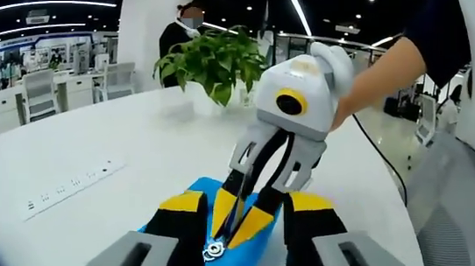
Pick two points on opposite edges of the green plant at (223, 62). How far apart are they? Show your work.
Actual size ≈ 31.3 cm
Edge pixels: (179, 85), (257, 46)
Apparent size = √((257 − 179)² + (85 − 46)²) = 87 px
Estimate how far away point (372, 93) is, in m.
0.204
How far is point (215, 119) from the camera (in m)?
0.662
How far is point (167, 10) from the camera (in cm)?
285.4
